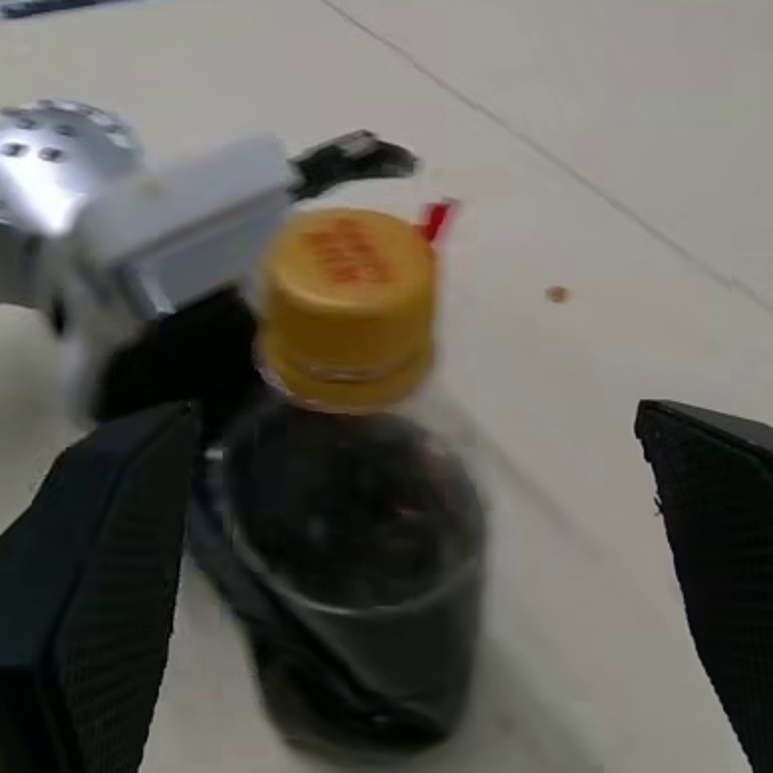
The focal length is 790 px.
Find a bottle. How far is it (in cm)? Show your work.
Position in the image: (342, 485)
Endpoints: (218, 507), (467, 462)
Apparent span = sqrt((467 - 218)**2 + (507 - 462)**2) = 253 px
Real span ~ 5.0 cm
Distance = focal length * real span / apparent span = 790 * 5.0 / 253 = 15.6 cm
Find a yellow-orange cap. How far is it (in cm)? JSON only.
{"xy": [346, 320], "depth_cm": 12.1}
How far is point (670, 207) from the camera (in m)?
0.45
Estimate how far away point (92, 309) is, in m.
0.18
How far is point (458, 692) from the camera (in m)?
0.19
